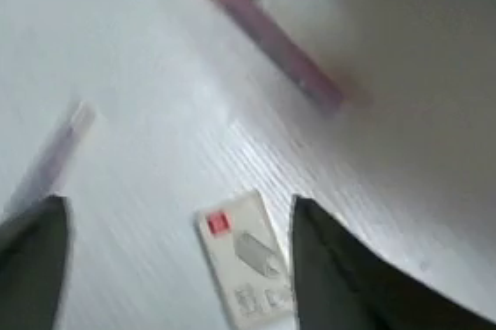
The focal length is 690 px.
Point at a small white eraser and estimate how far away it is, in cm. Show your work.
Pixel: (235, 232)
Opposite edges: (226, 203), (269, 322)
Apparent size = √((269 - 226)² + (322 - 203)²) = 127 px
True size ≈ 5.5 cm
Depth = focal length · true size / apparent size = 690 · 5.5 / 127 = 29.9 cm
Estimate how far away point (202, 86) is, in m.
0.324
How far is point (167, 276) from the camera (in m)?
0.307
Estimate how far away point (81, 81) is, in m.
0.327
